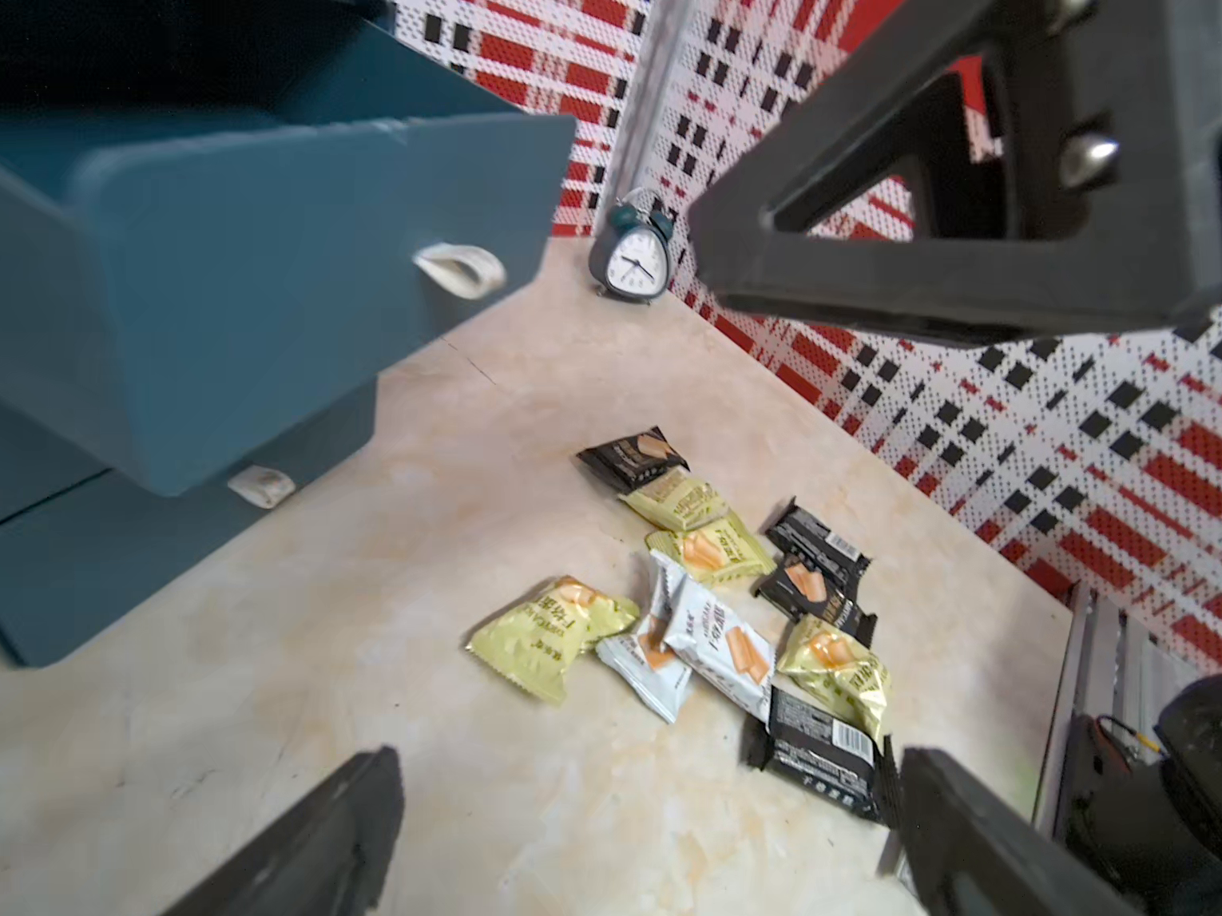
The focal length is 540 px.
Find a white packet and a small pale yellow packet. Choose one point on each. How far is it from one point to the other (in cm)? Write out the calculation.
White packet: at (708, 636), depth ≈ 30.1 cm
Small pale yellow packet: at (841, 673), depth ≈ 33.1 cm
Gap across the image ≈ 9.0 cm
Depth gap = 33.1 - 30.1 = 3.0 cm
Total distance = √(gap across the image² + depth gap²) = √(9.0² + 3.0²) = 9.5 cm
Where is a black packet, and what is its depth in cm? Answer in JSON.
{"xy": [799, 530], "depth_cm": 42.9}
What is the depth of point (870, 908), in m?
0.26
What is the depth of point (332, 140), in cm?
11.6
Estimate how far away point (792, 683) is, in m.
0.34
